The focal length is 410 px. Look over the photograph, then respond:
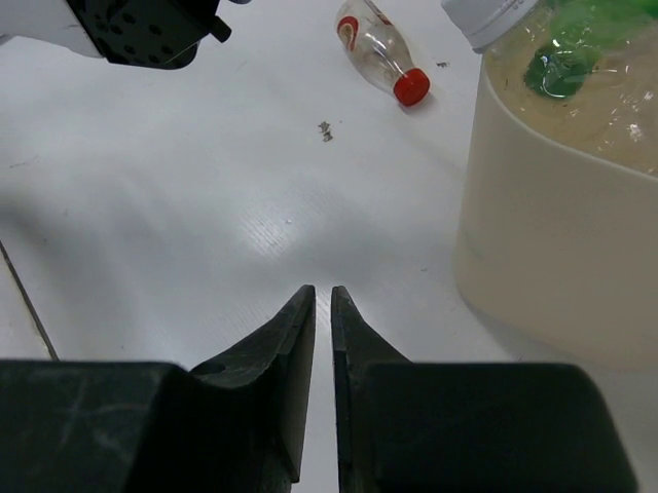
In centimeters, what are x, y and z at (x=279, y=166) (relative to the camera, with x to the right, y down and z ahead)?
(-6.9, -9.0, 47.3)

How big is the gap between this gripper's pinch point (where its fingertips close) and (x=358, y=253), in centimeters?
26.8

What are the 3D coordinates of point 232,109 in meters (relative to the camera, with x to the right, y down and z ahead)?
(-0.136, -0.174, 0.520)

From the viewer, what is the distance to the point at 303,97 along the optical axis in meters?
0.51

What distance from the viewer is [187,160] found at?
0.50m

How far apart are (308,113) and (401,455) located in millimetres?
502

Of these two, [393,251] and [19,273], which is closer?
[393,251]

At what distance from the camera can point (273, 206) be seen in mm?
453

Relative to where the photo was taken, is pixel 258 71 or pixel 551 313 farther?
pixel 258 71

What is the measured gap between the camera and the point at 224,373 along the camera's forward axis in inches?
2.82

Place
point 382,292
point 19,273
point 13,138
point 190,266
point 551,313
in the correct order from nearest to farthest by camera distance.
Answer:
point 551,313 → point 382,292 → point 190,266 → point 19,273 → point 13,138

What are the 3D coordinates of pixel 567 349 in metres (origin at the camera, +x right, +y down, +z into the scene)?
(0.193, 0.089, 0.337)

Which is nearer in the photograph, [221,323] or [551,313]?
[551,313]

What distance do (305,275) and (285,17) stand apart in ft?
1.29

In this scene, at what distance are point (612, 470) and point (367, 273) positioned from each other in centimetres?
37.8

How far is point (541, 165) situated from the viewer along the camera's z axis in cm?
18.4

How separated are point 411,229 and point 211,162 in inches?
10.10

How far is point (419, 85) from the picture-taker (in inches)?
17.84

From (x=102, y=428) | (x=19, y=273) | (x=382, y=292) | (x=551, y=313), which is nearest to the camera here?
(x=102, y=428)

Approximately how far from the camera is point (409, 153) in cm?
45.3

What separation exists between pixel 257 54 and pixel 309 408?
0.46 metres

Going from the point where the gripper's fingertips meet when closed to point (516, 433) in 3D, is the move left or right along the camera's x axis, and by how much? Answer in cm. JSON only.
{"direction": "right", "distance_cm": 1.9}

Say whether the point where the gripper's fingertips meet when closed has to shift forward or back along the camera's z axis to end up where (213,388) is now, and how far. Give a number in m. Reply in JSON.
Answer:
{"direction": "back", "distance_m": 0.108}

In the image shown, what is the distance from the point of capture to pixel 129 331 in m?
0.42

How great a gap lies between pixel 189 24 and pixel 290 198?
9.98 inches

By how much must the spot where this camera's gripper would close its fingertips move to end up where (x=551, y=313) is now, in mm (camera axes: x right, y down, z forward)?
(159, 31, 138)

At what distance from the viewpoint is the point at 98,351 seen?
0.42 meters
